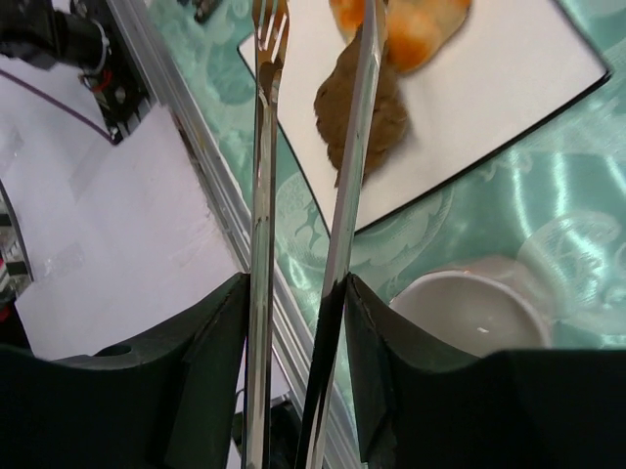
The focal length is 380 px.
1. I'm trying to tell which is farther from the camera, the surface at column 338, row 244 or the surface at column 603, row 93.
the surface at column 603, row 93
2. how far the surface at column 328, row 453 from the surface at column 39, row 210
about 649mm
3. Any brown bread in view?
yes
